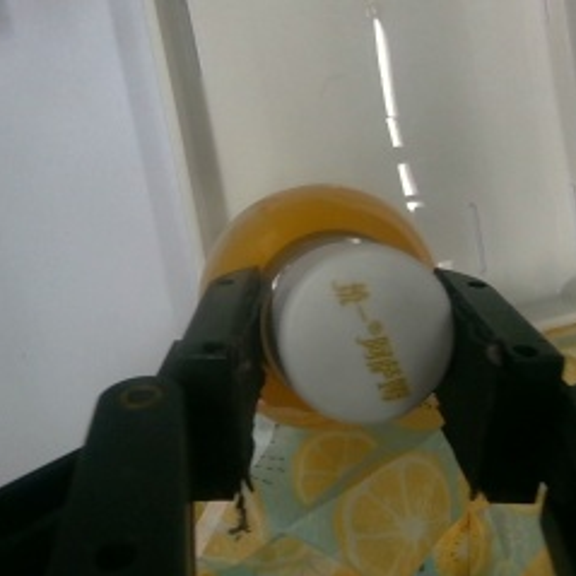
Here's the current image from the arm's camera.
To reach the lemon-print cloth at column 355, row 509 in this image, which way should the white cap at column 362, row 319 go vertically? -> down
Is the white cap at column 362, row 319 over 1.3 centimetres across? -> yep
Would you say the lemon-print cloth at column 355, row 509 is farther from the viewer than the white cap at column 362, row 319, or closer to the viewer? -> farther
